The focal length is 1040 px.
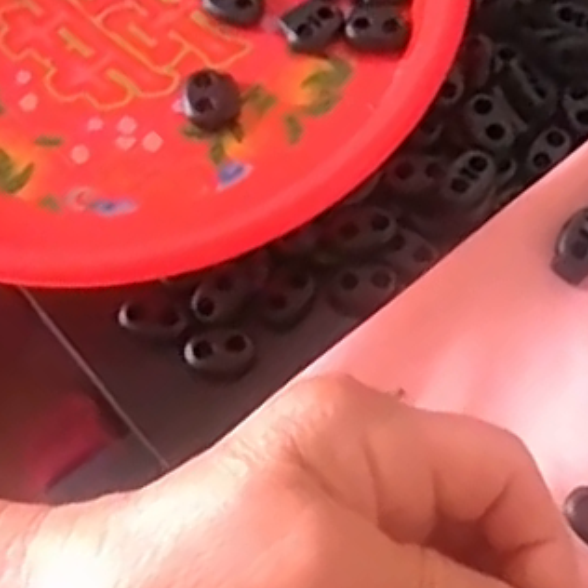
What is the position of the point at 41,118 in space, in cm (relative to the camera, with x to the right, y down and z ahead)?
(-8.6, -6.0, 35.3)

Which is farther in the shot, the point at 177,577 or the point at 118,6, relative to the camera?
the point at 118,6

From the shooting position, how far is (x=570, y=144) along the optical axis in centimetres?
34.6

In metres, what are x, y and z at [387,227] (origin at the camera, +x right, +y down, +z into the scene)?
(0.030, -0.021, 0.329)

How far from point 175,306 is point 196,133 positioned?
0.197ft

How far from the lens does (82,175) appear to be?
0.343 m

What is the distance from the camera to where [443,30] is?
1.082 ft

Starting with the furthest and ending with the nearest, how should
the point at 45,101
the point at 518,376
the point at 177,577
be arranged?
1. the point at 45,101
2. the point at 518,376
3. the point at 177,577

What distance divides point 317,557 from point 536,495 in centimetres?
5.9

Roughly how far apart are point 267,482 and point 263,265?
116 mm

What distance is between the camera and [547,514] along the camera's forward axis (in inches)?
9.75

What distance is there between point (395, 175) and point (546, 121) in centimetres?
5.6

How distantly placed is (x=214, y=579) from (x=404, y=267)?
14.0 cm

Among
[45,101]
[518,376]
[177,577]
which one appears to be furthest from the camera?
[45,101]

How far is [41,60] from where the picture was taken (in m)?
0.361

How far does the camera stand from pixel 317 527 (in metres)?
0.223

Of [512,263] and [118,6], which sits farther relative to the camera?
[118,6]

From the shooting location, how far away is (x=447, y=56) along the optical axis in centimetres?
32.8

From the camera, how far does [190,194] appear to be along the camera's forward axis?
33.9 cm

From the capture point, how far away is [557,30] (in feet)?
1.170

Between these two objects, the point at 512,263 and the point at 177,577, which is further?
the point at 512,263

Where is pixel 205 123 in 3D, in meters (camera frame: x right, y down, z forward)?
(-0.029, -0.057, 0.346)

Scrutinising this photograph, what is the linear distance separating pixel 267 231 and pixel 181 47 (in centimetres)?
9.0
